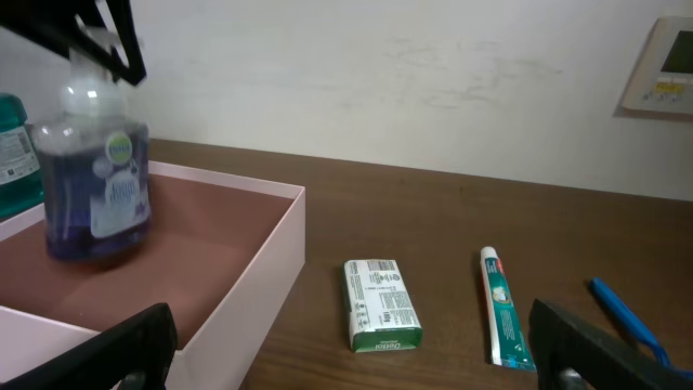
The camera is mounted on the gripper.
10 centimetres of clearance, enough for the green-and-white carton at column 383, row 321?
Yes
What is the maximum extent of the bottle at column 92, row 142? Answer in a sentence.
I'd say 15.4 centimetres.
Can you estimate how far the bottle at column 92, row 142 is from the green-and-white carton at column 383, row 321? Answer in a sentence.
It comes to 25.5 centimetres.
